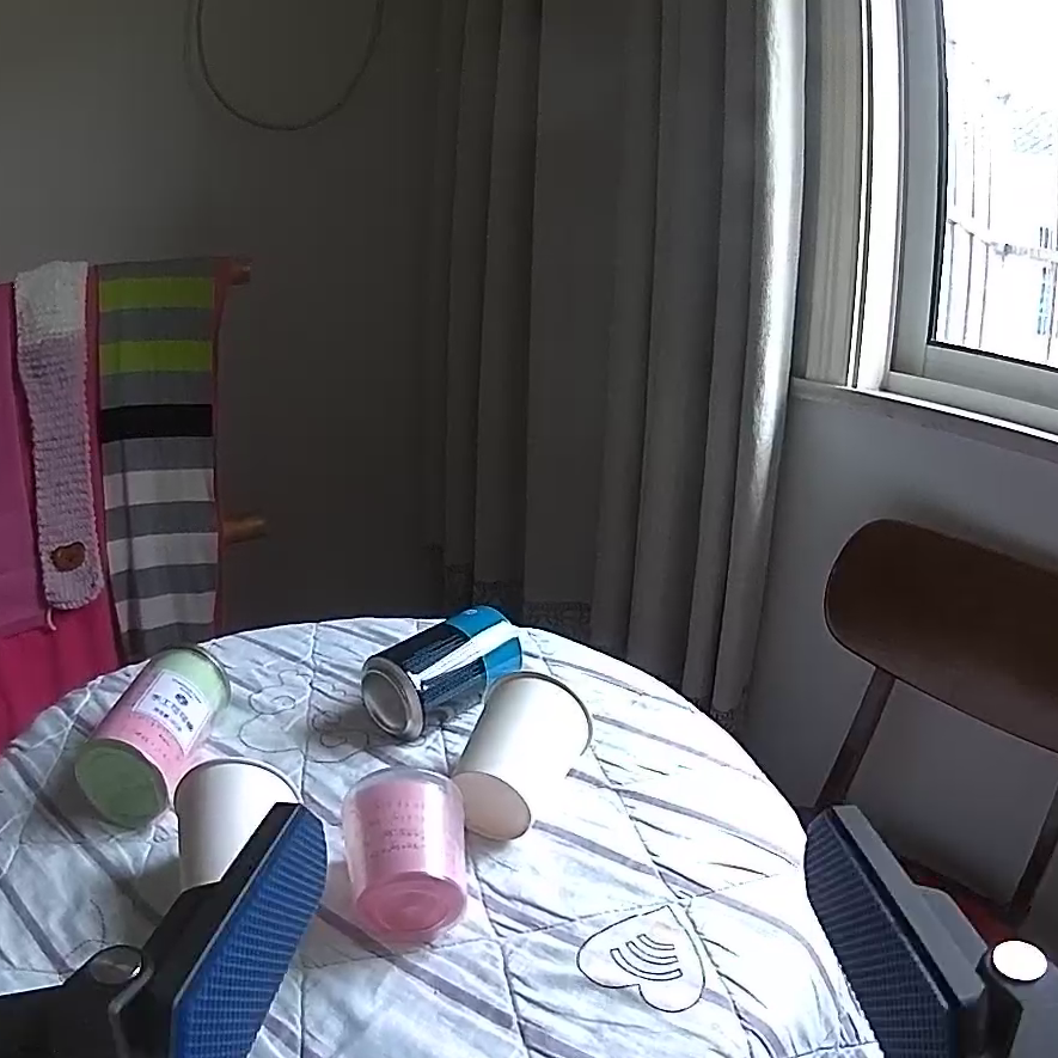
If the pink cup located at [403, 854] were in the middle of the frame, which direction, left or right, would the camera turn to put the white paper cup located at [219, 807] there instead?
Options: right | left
left
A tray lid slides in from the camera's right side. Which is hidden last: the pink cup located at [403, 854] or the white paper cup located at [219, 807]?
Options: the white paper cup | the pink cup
the white paper cup
